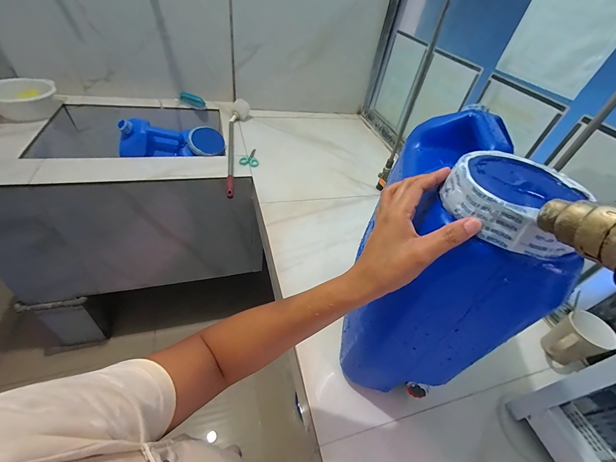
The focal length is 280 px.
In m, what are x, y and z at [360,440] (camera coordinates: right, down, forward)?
(0.085, 0.337, 0.448)

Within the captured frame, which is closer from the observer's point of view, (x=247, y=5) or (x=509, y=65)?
(x=509, y=65)

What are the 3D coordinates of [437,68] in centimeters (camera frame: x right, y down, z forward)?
(42.0, -52.5, 90.3)

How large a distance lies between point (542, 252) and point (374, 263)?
0.132 m

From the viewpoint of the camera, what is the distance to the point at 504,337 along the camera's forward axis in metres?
0.316

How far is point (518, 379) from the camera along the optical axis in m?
0.547

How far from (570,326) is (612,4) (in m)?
0.617

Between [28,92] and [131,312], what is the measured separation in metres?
0.815

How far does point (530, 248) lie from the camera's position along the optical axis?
0.224 meters

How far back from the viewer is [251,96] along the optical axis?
1283 mm

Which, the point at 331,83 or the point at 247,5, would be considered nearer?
the point at 247,5

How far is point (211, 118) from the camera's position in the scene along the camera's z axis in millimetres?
1238

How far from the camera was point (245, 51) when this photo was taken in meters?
1.139

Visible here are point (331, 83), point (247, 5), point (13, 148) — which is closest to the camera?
point (13, 148)

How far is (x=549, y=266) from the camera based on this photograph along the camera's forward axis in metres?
0.235

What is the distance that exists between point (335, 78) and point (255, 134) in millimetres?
525

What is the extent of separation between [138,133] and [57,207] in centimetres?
30.3

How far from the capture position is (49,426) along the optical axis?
0.530ft

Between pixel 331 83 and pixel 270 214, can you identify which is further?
pixel 331 83

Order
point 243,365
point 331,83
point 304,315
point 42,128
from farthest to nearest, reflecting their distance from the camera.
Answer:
point 331,83, point 42,128, point 243,365, point 304,315

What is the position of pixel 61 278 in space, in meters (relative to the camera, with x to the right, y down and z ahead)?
(-0.837, 0.160, 0.944)

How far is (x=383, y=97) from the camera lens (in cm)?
122.7

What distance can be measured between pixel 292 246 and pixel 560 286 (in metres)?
0.539
